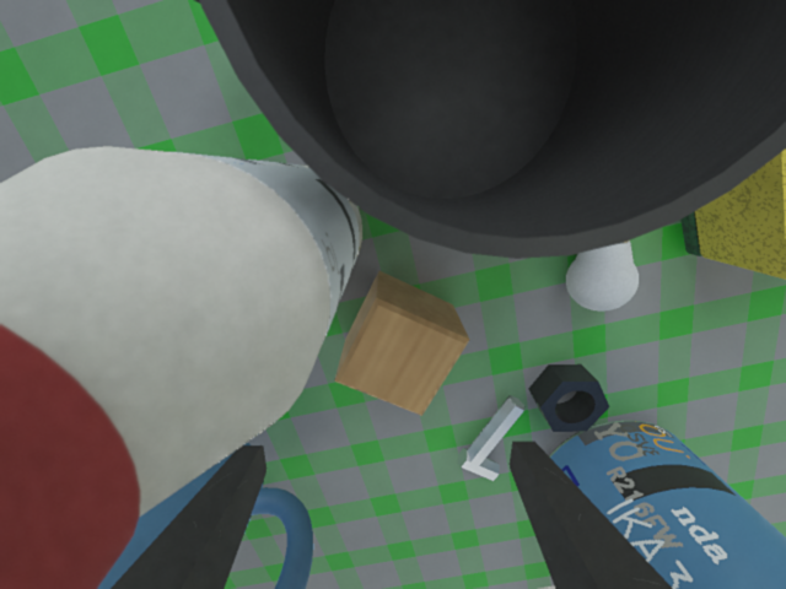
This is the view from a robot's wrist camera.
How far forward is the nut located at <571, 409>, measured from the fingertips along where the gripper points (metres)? Still 0.046 metres.
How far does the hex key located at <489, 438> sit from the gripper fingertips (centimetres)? Around 7.3 centimetres to the hex key located at <489, 438>.
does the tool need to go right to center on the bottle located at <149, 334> no
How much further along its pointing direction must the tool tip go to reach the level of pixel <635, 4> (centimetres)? About 1.7 centimetres.
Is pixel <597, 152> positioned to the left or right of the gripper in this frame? For pixel <597, 152>, it's right.
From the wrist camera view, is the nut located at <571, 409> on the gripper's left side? no
